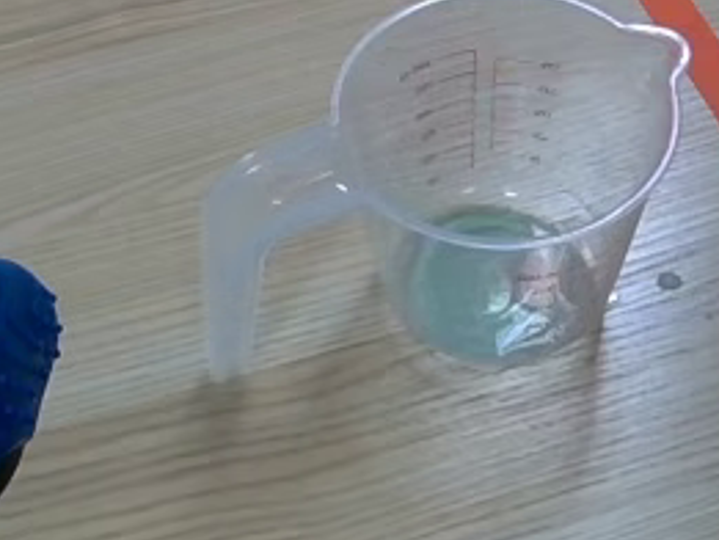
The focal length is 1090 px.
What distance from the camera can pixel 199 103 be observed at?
412 mm

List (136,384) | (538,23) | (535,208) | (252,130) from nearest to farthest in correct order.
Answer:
(538,23)
(136,384)
(535,208)
(252,130)

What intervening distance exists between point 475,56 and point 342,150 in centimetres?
6.3

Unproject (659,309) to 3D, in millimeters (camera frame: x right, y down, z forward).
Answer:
(98, 13, 352)

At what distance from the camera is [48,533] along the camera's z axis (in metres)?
0.320

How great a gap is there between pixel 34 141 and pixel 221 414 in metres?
0.138

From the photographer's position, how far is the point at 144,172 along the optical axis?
0.395m

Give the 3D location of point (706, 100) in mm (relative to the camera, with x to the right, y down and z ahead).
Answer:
(130, -64, 401)

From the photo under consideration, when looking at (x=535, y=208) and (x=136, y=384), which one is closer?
(x=136, y=384)

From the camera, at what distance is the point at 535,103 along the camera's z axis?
339mm

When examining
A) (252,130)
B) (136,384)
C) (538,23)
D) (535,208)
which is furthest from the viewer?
(252,130)

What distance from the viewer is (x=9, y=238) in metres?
0.381

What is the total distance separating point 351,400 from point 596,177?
10.7 centimetres

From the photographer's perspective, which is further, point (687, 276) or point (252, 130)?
point (252, 130)

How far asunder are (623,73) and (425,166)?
0.262 ft

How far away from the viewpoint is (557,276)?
30.1 cm

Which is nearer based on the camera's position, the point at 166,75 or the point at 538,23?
the point at 538,23

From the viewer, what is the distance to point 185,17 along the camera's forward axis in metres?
0.439

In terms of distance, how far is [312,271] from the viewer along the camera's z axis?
367 millimetres

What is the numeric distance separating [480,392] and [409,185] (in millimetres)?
77

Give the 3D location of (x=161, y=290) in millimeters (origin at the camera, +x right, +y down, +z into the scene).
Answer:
(-66, 7, 366)

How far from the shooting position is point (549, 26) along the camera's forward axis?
1.038ft

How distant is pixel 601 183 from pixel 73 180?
18.7 cm
